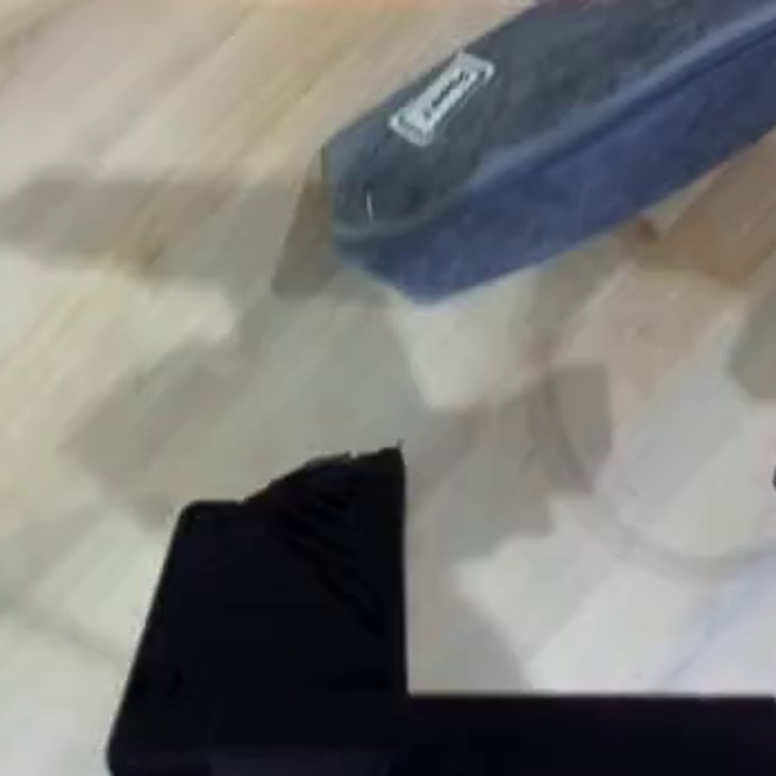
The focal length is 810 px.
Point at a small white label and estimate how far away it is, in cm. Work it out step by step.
Location: (417, 121)
Endpoints: (404, 137), (482, 60)
Apparent size = √((482 - 404)² + (137 - 60)²) = 110 px
True size ≈ 3.8 cm
Distance = focal length × true size / apparent size = 810 × 3.8 / 110 = 28.0 cm
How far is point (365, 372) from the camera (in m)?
0.333
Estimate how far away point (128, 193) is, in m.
0.304
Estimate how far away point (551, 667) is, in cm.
36.7
